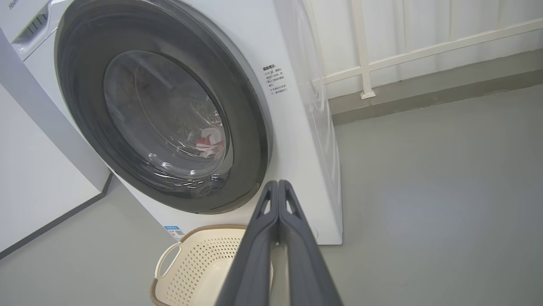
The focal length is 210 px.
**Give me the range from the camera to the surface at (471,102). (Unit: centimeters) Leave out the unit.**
86.1

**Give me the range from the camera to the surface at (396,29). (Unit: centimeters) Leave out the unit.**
85.5

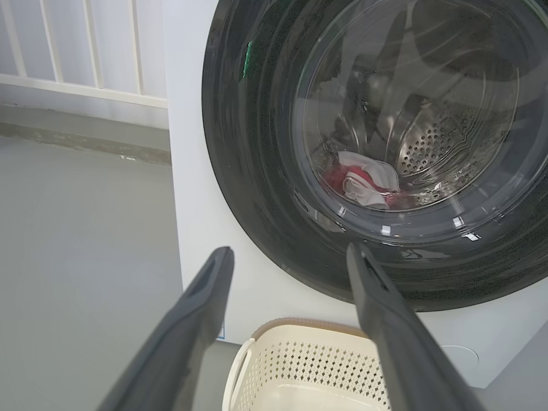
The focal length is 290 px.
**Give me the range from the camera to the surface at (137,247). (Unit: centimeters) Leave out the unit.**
76.6

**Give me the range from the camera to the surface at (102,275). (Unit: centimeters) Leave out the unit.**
67.5

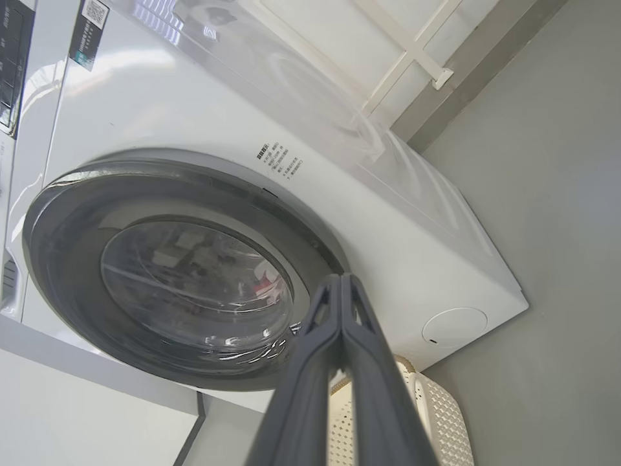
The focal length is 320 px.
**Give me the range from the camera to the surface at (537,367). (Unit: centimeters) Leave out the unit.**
41.5

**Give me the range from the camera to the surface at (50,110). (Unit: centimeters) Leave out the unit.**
33.5

